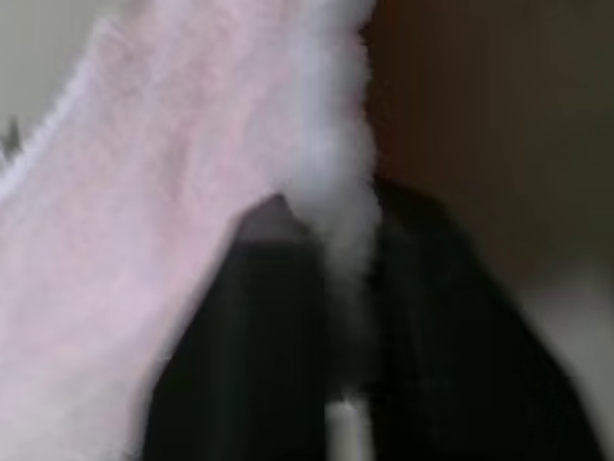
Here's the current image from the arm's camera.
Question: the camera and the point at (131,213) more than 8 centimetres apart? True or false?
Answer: true

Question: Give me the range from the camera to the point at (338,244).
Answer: 8 centimetres

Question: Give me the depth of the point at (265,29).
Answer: 12 centimetres

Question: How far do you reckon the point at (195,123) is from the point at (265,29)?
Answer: 3 centimetres

